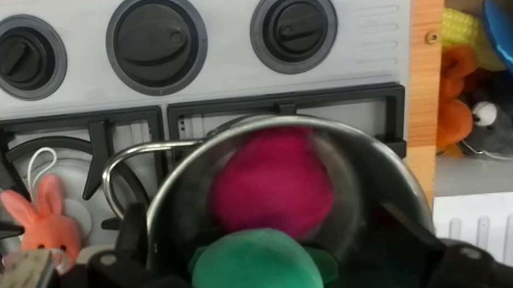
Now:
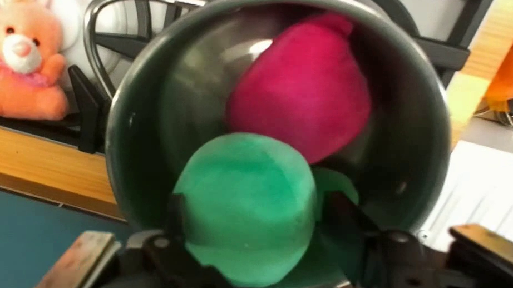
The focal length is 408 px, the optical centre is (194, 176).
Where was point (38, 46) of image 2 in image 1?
[66, 250]
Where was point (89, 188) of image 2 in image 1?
out of view
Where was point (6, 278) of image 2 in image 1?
out of view
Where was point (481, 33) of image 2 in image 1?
[408, 115]
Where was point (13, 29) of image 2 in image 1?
[42, 244]
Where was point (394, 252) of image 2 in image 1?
on the gripper
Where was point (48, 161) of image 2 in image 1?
out of view
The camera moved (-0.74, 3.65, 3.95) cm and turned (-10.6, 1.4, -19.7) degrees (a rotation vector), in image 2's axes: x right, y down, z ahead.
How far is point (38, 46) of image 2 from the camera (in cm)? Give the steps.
Same point in image 1: (66, 250)
Lens distortion: small
Corrected for the turn = (66, 250) rotated by (10.6, -1.4, 19.7) degrees = (51, 126)
Disparity in y = 126 - 46 = 80 px
Pixels from centre = 126 - 176 = -50 px
Depth = (focal length * move down - pixels from centre * move ahead) / disparity = (408 * 3.65 - (-50) * 3.95) / 80 = (1489.2 - (-197.5)) / 80 = 1686.7 / 80 = 21.1 cm
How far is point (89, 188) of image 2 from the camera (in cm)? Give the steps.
Same point in image 1: out of view, so can't triangulate
Estimated depth ~ 29.2 cm
